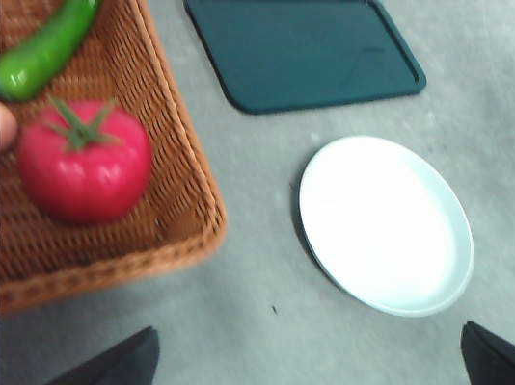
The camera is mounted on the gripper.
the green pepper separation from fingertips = 33.5 centimeters
